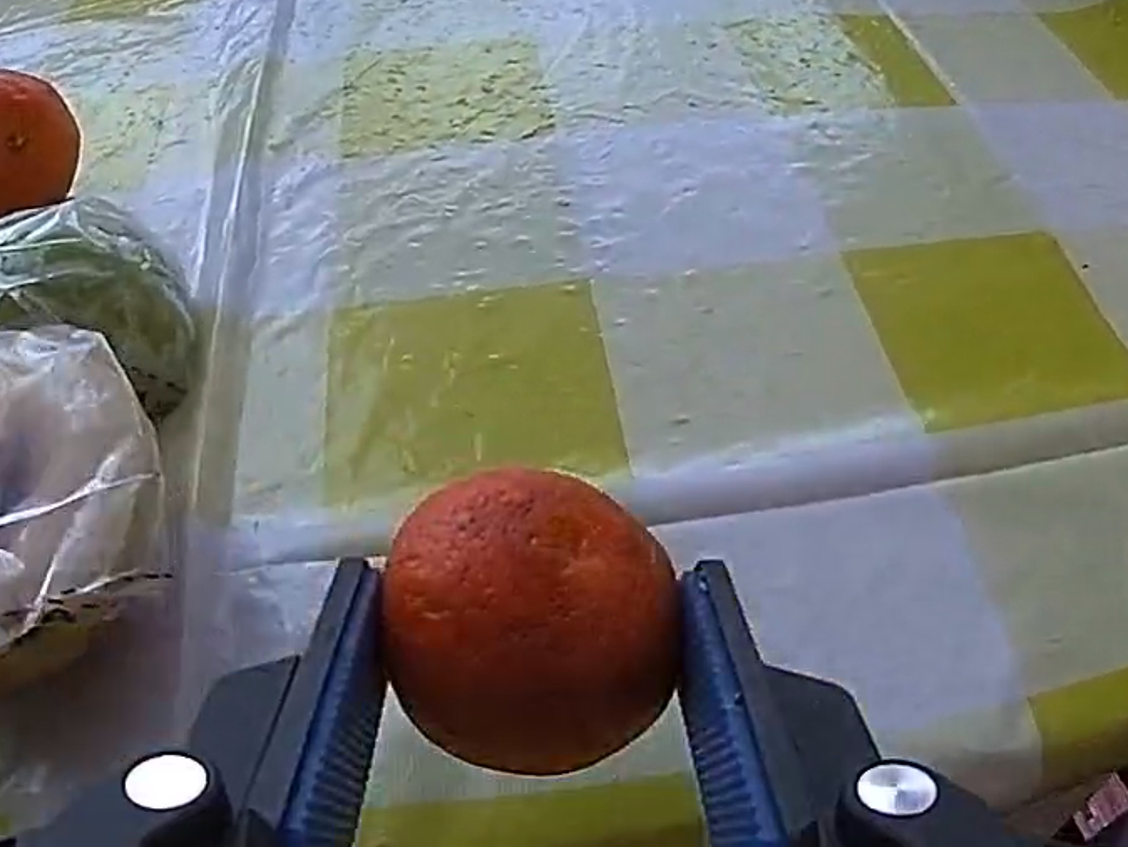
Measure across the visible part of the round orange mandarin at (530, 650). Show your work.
Actual span ≈ 3.7 cm
Endpoints: (530, 467), (530, 775)
Apparent span = 775 - 467 = 308 px
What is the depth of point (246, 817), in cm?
7.5
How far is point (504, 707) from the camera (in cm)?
10.8
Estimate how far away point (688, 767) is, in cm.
14.8
